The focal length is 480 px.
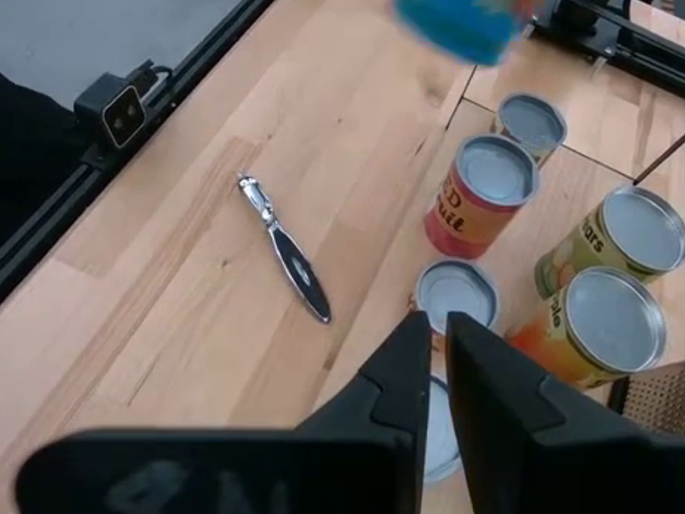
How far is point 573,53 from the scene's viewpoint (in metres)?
0.622

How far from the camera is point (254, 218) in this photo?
0.438m

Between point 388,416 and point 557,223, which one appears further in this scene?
point 557,223

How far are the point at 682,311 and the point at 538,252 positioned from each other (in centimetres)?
18.6

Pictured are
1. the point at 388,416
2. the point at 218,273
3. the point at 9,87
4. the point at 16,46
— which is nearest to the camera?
the point at 388,416

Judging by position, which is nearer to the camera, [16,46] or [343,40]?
[343,40]

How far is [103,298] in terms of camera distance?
0.387 metres

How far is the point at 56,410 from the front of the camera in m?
0.346

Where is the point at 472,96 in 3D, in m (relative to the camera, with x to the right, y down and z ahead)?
(0.153, -0.189, 0.554)

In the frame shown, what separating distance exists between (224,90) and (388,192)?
0.656ft

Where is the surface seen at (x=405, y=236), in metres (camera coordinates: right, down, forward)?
(0.053, -0.017, 0.398)

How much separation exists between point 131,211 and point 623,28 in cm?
65.9

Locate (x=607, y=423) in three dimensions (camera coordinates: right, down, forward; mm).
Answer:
(34, 21, 58)

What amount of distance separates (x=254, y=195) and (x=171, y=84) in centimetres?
16.3

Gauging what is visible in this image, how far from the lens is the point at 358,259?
43.1 cm

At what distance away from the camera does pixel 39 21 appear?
1.703m

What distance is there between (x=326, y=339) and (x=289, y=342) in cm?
2.9

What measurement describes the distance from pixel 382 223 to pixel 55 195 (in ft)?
0.910

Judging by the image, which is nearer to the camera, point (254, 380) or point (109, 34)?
point (254, 380)

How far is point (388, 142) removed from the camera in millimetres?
502

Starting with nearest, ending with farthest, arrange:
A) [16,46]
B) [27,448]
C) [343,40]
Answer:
[27,448]
[343,40]
[16,46]

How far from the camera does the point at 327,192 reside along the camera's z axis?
1.516 ft

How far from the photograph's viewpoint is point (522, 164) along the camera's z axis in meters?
0.350
